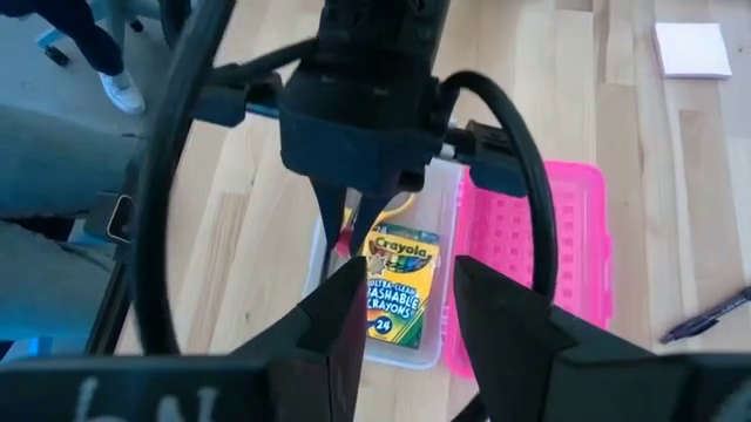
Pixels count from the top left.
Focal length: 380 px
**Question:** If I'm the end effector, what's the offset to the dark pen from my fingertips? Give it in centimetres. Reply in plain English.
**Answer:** The displacement from the fingertips to the dark pen in the end-effector frame is 30.6 centimeters to the right, 17.6 centimeters down and 20.9 centimeters forward.

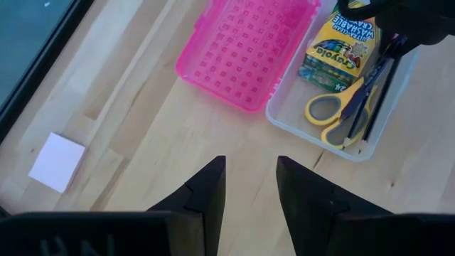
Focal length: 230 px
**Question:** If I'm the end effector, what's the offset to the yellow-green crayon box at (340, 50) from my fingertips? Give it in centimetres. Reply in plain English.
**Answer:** The displacement from the fingertips to the yellow-green crayon box in the end-effector frame is 13.1 centimeters to the right, 5.2 centimeters up and 21.4 centimeters forward.

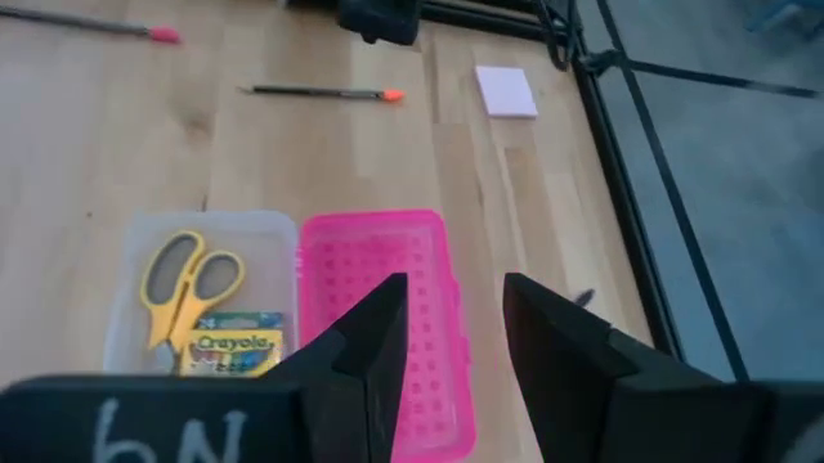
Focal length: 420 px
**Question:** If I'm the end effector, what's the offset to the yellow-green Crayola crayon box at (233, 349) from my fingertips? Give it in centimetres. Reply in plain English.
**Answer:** The displacement from the fingertips to the yellow-green Crayola crayon box in the end-effector frame is 14.7 centimeters to the left, 13.9 centimeters down and 16.7 centimeters forward.

